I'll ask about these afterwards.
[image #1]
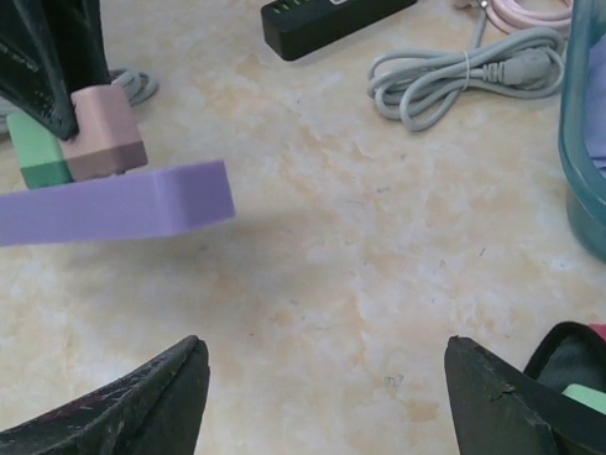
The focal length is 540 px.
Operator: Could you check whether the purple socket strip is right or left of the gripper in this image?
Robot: left
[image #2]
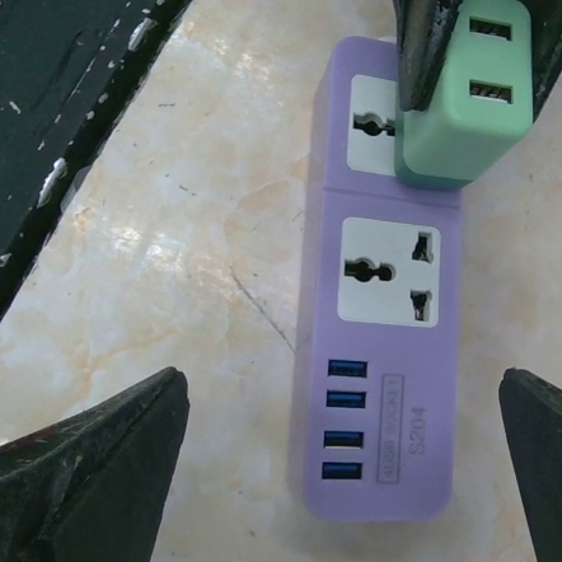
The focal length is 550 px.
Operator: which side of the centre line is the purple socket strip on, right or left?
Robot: right
